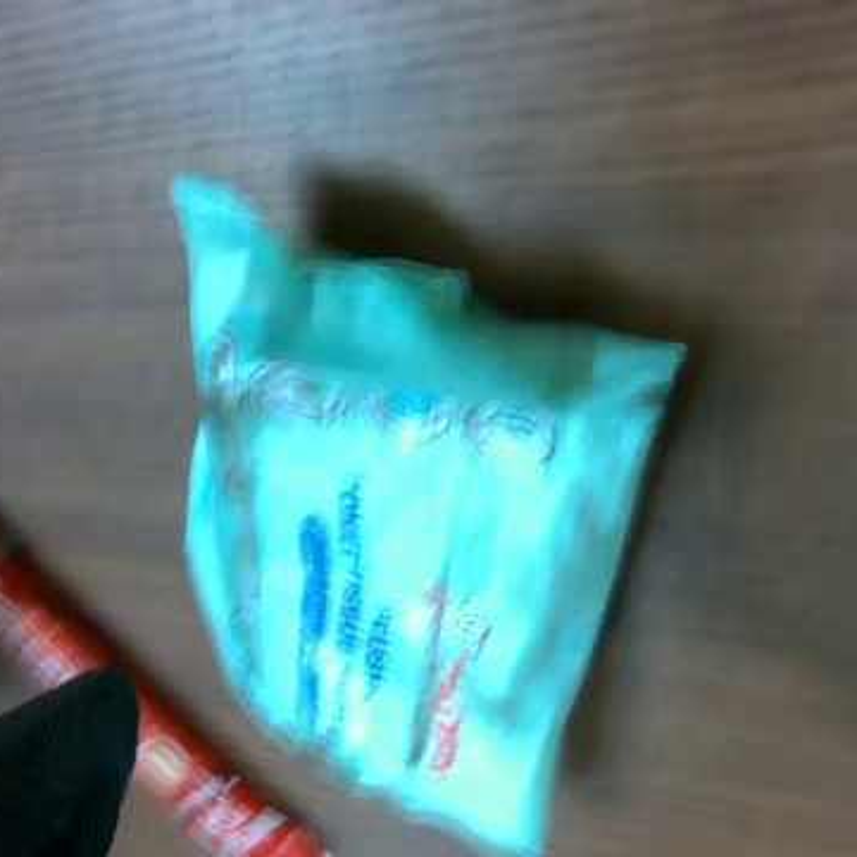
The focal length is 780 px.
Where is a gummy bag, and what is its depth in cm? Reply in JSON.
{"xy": [424, 441], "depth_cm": 10.7}
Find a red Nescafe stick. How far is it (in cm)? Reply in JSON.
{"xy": [5, 603], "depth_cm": 20.9}
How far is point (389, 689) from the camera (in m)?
0.130
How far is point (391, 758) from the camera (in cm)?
13.7
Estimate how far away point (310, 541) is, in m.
0.123
